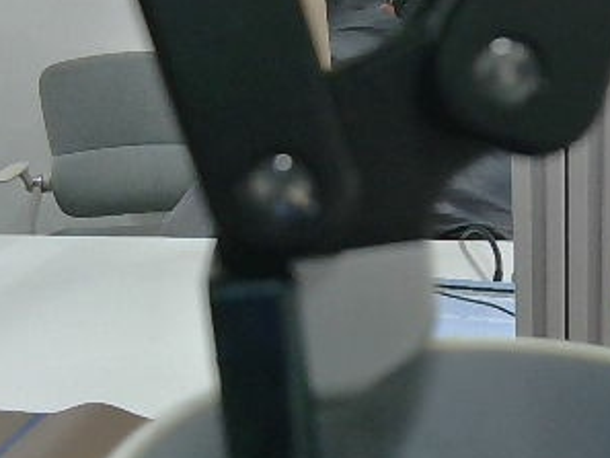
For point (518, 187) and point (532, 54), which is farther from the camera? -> point (518, 187)
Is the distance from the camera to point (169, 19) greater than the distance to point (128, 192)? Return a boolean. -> false
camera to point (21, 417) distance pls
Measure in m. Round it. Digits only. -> 0.74
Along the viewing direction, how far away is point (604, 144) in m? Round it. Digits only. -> 0.51
